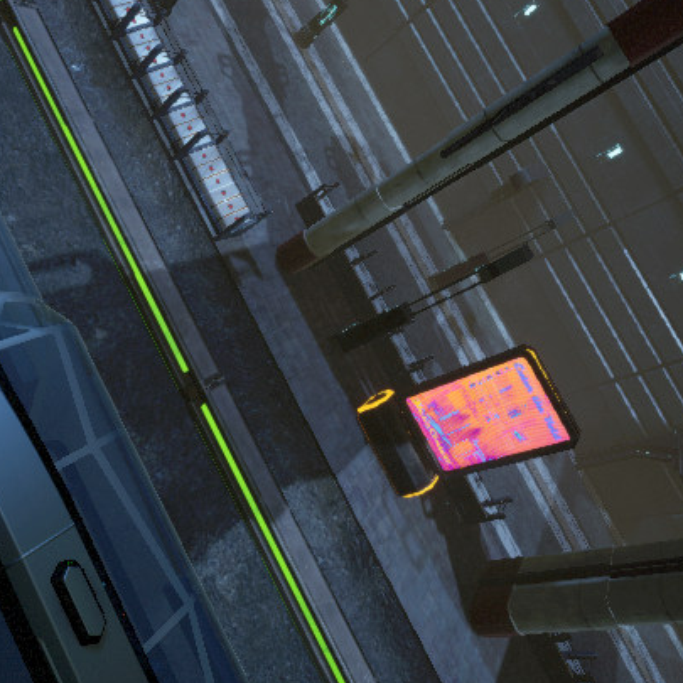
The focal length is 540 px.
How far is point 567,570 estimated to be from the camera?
14.6m

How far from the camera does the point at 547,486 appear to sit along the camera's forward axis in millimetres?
22263

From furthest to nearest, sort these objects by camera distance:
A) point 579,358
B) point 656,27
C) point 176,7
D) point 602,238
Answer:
point 579,358, point 602,238, point 176,7, point 656,27

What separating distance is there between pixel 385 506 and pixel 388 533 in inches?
24.5

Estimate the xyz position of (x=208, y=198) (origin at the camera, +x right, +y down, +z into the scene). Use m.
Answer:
(-3.37, -3.65, 13.07)

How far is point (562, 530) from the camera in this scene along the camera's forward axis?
71.4 feet

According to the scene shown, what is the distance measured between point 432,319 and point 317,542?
9631 millimetres

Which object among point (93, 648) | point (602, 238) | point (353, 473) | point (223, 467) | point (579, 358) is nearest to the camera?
point (93, 648)

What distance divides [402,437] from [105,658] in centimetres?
1126

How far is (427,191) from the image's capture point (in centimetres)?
1319

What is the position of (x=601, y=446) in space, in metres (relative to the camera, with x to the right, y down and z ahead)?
(11.35, 4.38, 25.19)

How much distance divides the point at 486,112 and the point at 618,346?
620 inches

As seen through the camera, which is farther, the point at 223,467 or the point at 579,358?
the point at 579,358

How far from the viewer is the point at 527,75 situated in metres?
21.6

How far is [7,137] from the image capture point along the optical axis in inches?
429

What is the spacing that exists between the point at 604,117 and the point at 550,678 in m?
19.1

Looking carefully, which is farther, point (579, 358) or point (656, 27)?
point (579, 358)

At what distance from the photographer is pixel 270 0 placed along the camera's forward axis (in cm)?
2023

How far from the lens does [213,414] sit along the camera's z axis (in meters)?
11.9

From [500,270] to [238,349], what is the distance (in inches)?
254

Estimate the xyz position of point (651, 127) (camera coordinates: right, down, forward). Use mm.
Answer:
(11568, -8100, 19890)

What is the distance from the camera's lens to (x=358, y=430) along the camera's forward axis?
1468 centimetres

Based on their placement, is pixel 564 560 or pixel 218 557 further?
pixel 564 560
